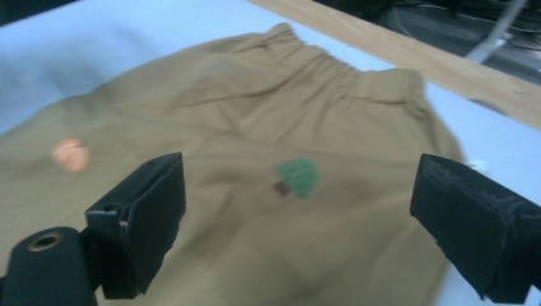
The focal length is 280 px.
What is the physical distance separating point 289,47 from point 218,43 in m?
0.08

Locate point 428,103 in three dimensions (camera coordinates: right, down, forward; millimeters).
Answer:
(136, -42, 237)

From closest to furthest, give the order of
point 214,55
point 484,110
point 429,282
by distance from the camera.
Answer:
point 429,282 → point 484,110 → point 214,55

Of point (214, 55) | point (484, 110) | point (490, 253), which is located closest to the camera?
point (490, 253)

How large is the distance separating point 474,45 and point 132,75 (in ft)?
5.40

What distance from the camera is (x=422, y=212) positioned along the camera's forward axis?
8.7 centimetres

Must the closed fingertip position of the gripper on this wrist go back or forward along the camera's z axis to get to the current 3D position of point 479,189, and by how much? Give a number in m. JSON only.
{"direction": "back", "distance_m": 0.045}

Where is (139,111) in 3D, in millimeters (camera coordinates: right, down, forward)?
(-112, -35, 237)

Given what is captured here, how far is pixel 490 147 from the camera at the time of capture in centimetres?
22.4

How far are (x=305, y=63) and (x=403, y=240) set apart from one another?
0.19 metres

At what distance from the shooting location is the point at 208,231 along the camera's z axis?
17.6 cm

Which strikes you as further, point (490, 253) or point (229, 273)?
point (229, 273)

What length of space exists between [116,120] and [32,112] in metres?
0.13

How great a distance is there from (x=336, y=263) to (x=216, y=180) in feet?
0.31

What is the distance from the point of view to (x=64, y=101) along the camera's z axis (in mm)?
256

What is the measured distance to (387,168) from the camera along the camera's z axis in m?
0.20

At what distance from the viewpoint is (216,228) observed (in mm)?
177

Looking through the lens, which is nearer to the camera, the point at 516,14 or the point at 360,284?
the point at 360,284

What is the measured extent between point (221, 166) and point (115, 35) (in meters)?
0.30

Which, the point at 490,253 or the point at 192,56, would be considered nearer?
the point at 490,253

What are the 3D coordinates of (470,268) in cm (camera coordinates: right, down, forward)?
(5.0, 2.9, 6.9)

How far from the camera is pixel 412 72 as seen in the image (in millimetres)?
268

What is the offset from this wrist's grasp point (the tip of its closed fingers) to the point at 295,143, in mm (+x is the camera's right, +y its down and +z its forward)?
(11, -14, 106)

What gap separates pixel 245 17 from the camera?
38.1 cm

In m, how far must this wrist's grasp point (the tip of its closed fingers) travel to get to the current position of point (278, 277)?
0.09

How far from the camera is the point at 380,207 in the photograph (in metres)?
0.19

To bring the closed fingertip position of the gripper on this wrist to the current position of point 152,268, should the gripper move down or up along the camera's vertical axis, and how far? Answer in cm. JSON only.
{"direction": "down", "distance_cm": 2.3}
